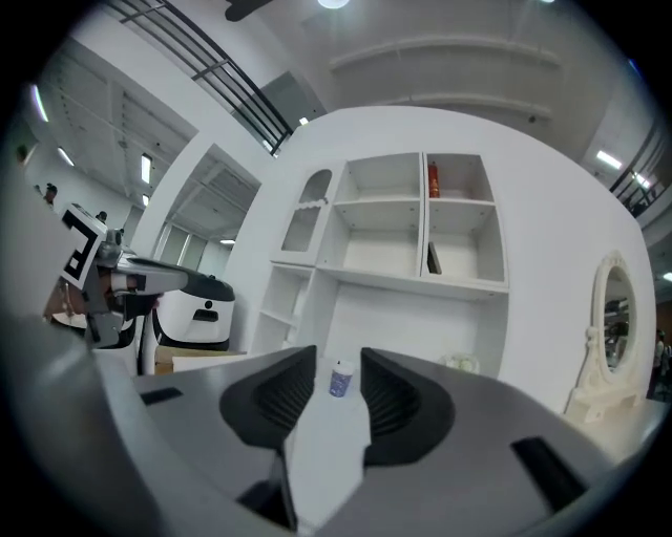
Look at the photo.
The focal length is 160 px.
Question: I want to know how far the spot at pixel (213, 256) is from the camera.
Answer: 494.8 centimeters.

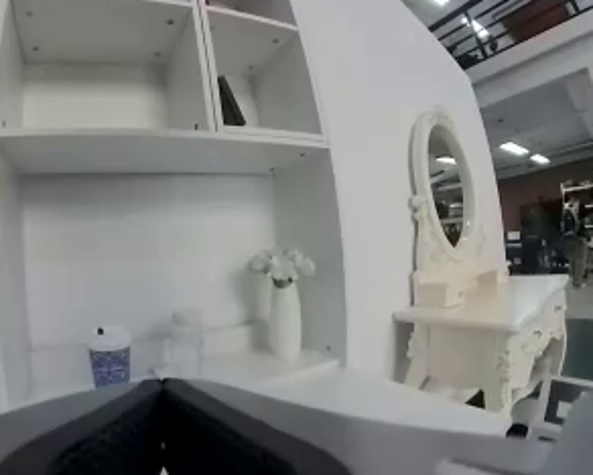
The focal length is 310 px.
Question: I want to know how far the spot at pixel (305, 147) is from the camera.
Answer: 69.8 centimeters.

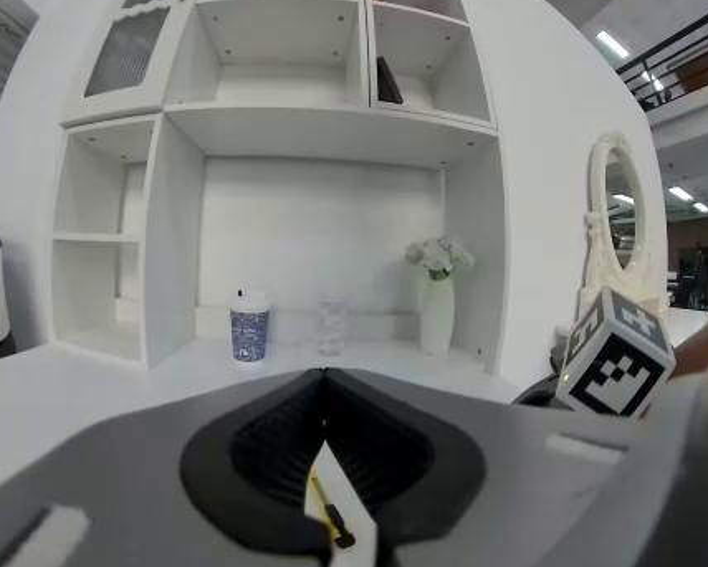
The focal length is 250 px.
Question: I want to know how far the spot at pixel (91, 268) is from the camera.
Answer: 43.5 centimeters.

